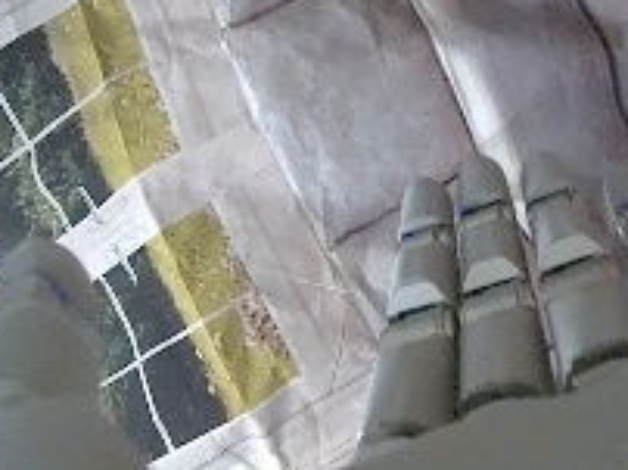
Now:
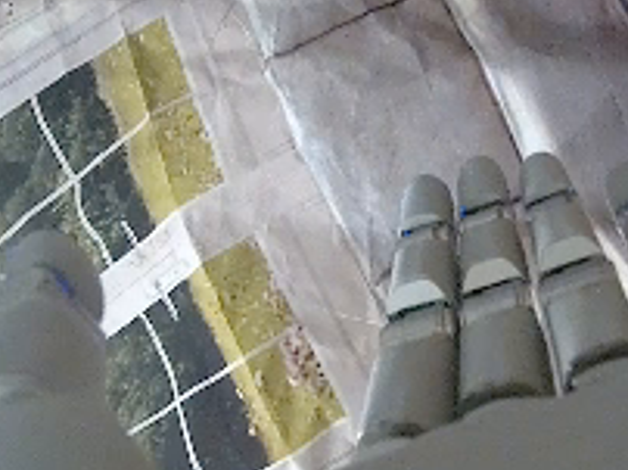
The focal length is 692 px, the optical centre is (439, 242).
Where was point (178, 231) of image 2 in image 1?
[136, 199]
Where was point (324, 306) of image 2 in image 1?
[281, 271]
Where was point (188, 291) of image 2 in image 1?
[147, 256]
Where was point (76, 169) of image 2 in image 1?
[30, 134]
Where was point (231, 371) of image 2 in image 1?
[190, 333]
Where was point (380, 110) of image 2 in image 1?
[335, 83]
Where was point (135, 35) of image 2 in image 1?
[88, 0]
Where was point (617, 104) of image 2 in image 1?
[561, 82]
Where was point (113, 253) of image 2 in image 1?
[71, 218]
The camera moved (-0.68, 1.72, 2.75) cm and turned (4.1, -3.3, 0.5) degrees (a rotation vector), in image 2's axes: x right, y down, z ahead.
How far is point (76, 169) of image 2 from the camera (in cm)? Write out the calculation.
Match in image 1: (30, 134)
Lens distortion: small, but non-square pixels can throw off triangulation
Depth ≈ 55.6 cm
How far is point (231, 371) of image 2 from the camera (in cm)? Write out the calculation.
Match in image 1: (190, 333)
Lens distortion: small, but non-square pixels can throw off triangulation
Depth ≈ 51.9 cm
